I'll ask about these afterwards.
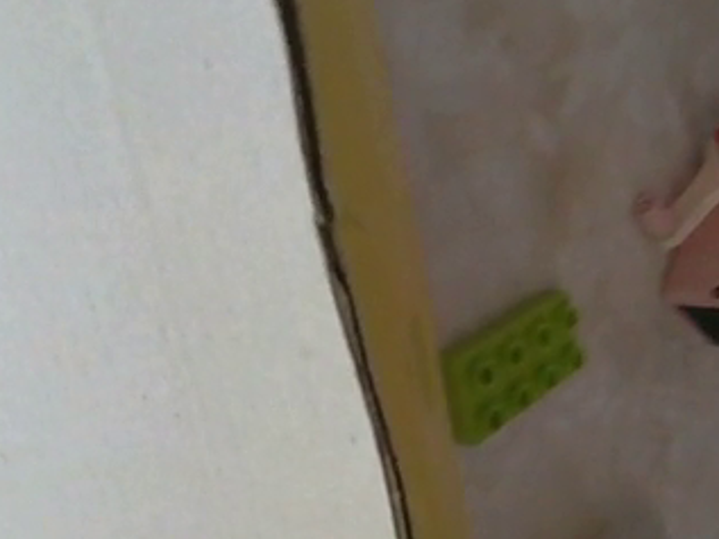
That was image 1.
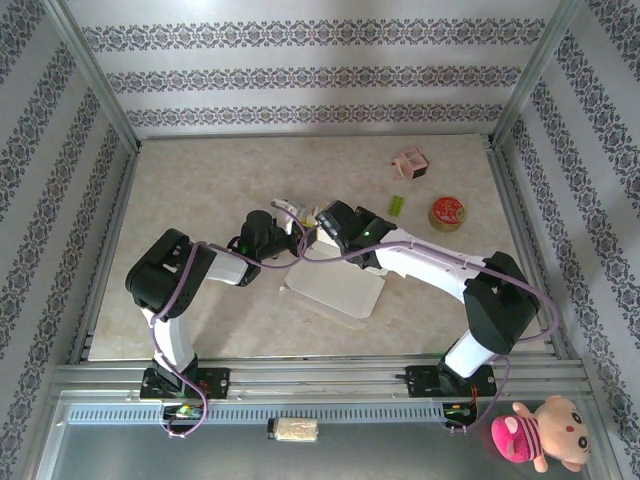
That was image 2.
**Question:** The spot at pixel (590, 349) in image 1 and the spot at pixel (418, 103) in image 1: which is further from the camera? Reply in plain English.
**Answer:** That would be the spot at pixel (590, 349) in image 1.

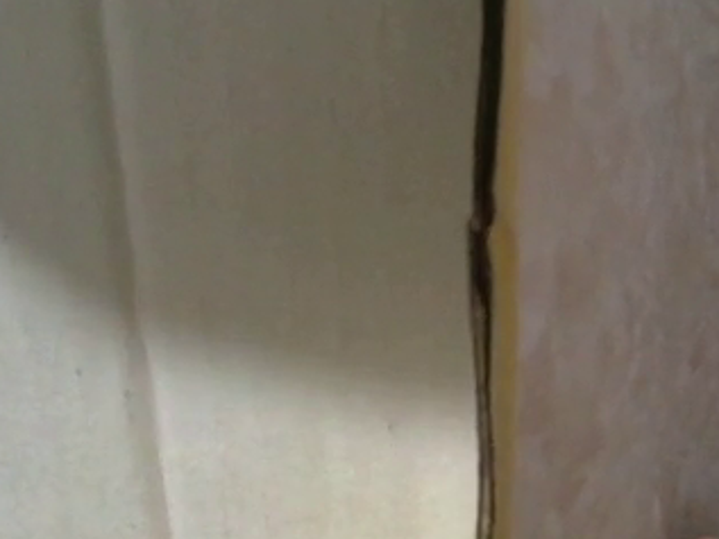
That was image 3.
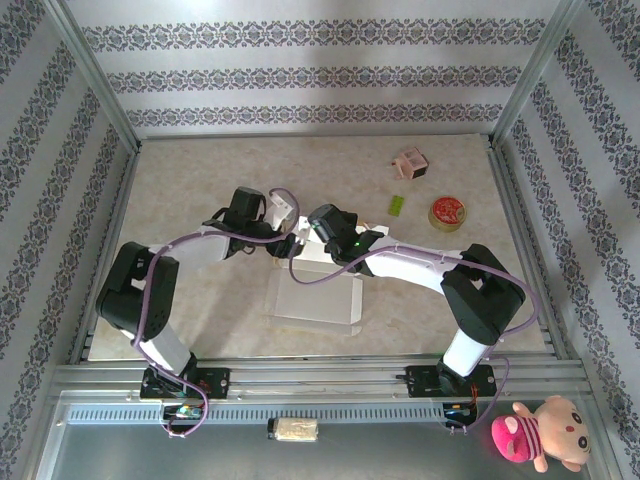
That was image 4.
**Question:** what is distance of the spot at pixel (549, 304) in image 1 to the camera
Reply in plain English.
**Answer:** Its depth is about 31.0 centimeters.

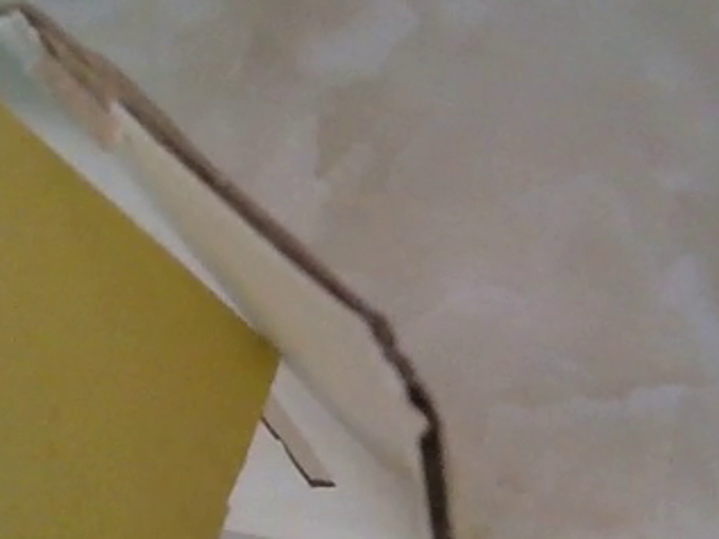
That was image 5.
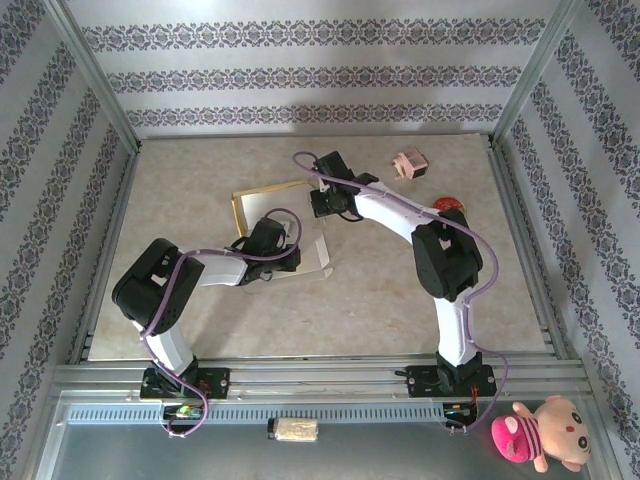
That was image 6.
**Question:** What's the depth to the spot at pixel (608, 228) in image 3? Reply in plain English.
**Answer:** The depth is 32.8 centimeters.

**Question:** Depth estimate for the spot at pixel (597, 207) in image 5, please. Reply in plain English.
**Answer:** Approximately 17.6 centimeters.

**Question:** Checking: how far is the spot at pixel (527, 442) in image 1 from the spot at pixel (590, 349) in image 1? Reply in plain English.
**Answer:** Looks like 5.0 centimeters.

